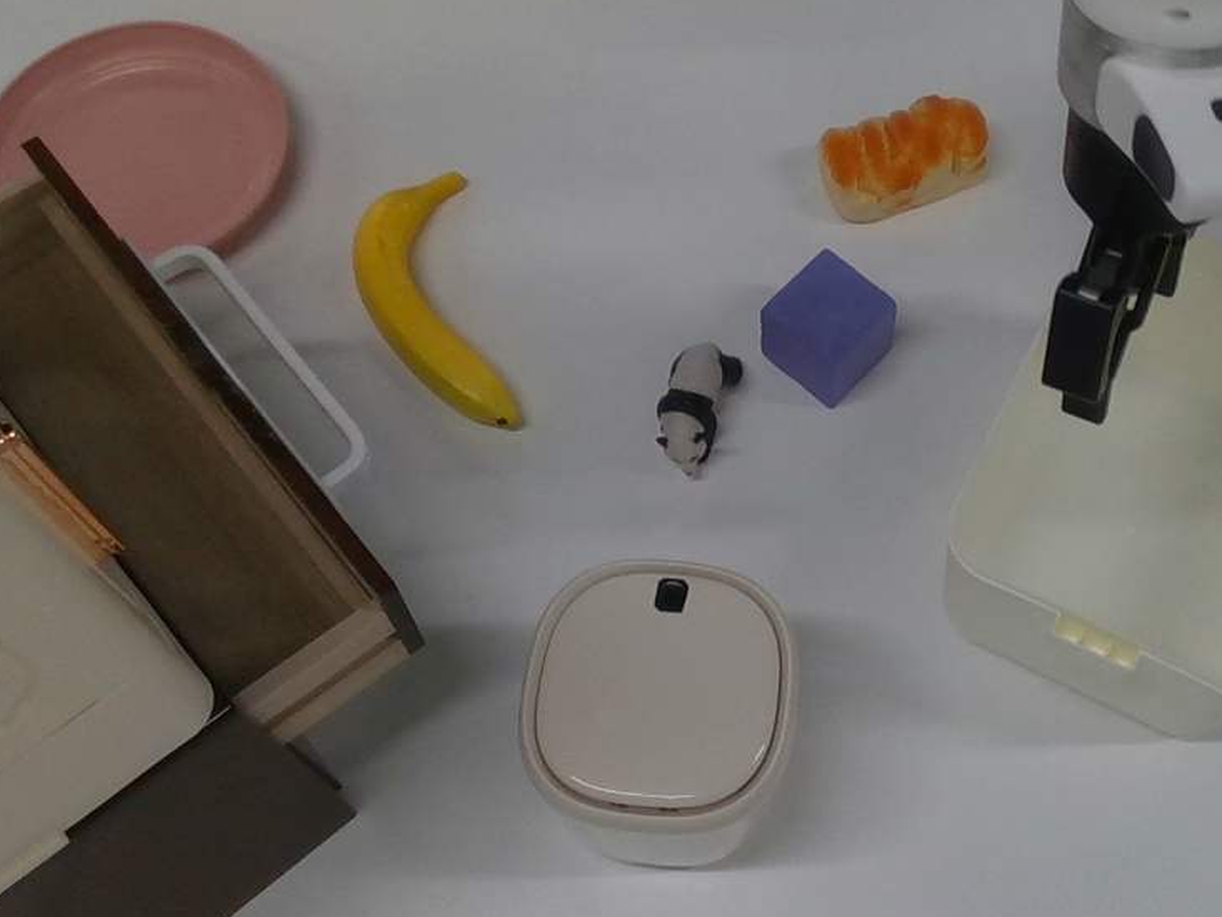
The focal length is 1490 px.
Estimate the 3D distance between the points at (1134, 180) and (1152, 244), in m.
0.056
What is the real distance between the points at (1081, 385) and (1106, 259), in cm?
5.8
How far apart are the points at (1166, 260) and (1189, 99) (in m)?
0.120
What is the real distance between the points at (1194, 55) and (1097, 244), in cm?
11.4
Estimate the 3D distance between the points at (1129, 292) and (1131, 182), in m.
0.071
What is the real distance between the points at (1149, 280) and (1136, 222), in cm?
4.3
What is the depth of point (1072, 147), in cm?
62.7
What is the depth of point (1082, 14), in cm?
55.9
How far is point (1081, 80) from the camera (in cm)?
58.0
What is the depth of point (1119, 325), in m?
0.667
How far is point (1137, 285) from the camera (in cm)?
66.1
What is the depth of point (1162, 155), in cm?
54.6
